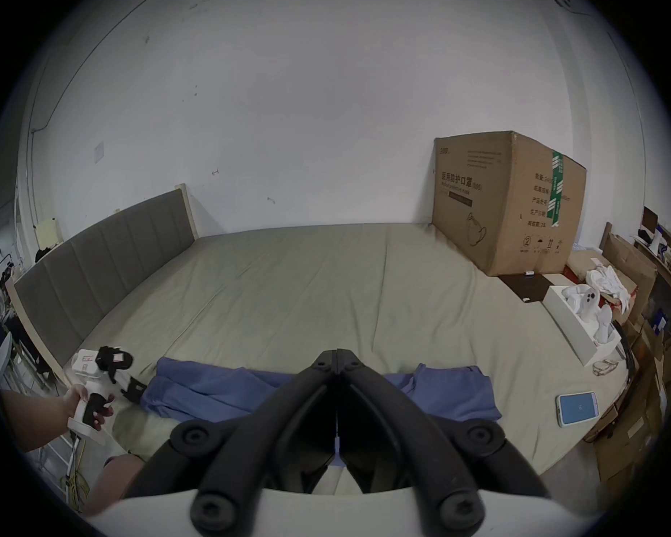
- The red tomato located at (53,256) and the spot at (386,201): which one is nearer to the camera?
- Not in the image
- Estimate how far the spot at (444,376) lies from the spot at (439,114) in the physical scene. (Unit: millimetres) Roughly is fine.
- Roughly 1199 mm
